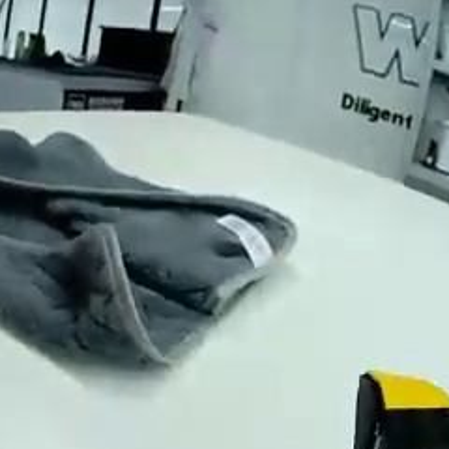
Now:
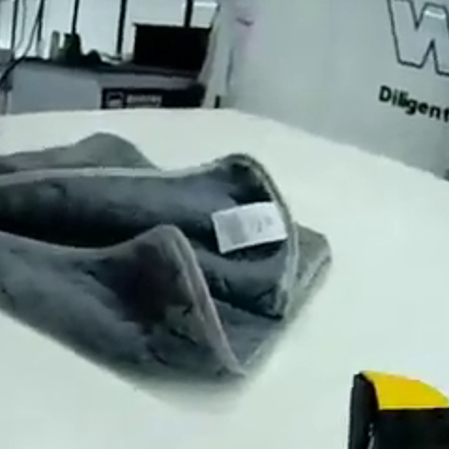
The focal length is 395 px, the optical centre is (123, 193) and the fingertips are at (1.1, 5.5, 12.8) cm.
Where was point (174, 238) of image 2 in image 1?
[105, 235]
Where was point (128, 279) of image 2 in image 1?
[69, 272]
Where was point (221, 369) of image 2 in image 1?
[144, 357]
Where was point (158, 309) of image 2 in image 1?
[84, 298]
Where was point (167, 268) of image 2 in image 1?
[95, 261]
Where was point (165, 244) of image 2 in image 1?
[96, 239]
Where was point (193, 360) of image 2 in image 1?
[114, 347]
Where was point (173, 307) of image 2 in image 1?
[95, 297]
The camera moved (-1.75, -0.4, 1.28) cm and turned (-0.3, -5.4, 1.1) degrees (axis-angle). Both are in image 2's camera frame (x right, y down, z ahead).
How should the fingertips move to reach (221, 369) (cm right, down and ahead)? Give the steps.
Same point in image 1: (144, 357)
Lens distortion: too large to triangulate
Depth ≈ 18.1 cm
Right of the camera ≈ 5.0 cm
Down from the camera ≈ 8.9 cm
From the fingertips = (right, down, depth) - fingertips = (5.0, 8.9, 18.1) - (1.1, 5.5, 12.8) = (3.9, 3.4, 5.3) cm
Between the fingers? no
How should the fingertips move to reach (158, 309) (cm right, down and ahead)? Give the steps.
Same point in image 1: (84, 298)
Lens distortion: small
Without the rotation = (84, 298) rotated by (0.3, 5.4, -1.1) degrees = (123, 296)
Parallax in x = 123 - 158 = -35 px
Pixels from centre = 123 - 123 = 0 px
Depth = (focal length * move right - pixels from centre * move ahead) / parallax = (395 * (-1.75) - 0 * 1.28) / (-35) = (-691.25 - 0) / (-35) = -691.25 / (-35) = 19.8 cm
Right of the camera ≈ 1.8 cm
Down from the camera ≈ 6.0 cm
From the fingertips = (right, down, depth) - fingertips = (1.8, 6.0, 19.8) - (1.1, 5.5, 12.8) = (0.7, 0.5, 7.0) cm
Between the fingers? no
